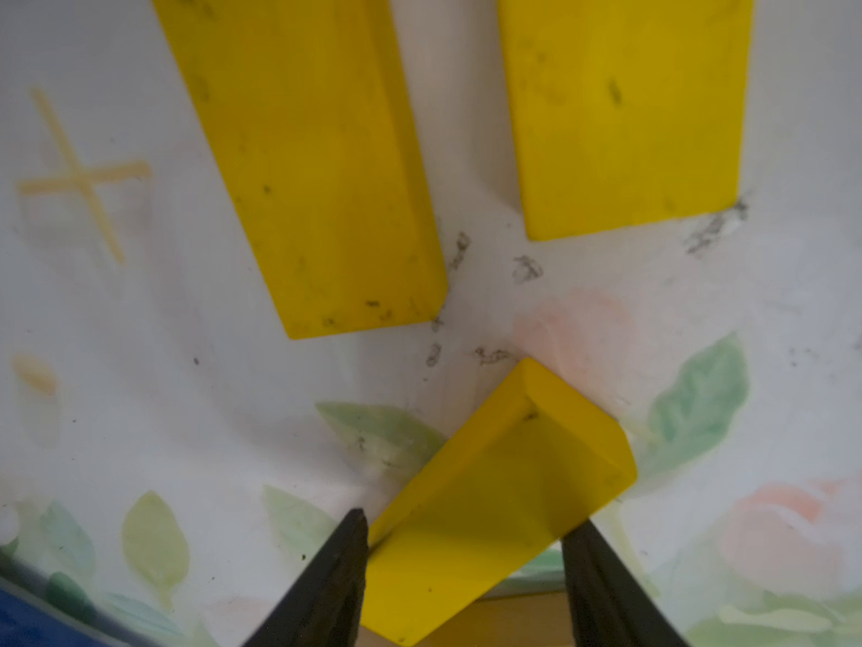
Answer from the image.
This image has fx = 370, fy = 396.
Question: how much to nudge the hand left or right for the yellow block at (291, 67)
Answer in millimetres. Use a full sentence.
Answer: The side-to-side move that centers the gripper on the yellow block at (291, 67) is 25 millimeters to the left.

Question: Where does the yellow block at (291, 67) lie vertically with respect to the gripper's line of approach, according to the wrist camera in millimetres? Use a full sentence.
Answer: The gripper's vertical error to the yellow block at (291, 67), expressed in its own frame, is 94 millimeters up.

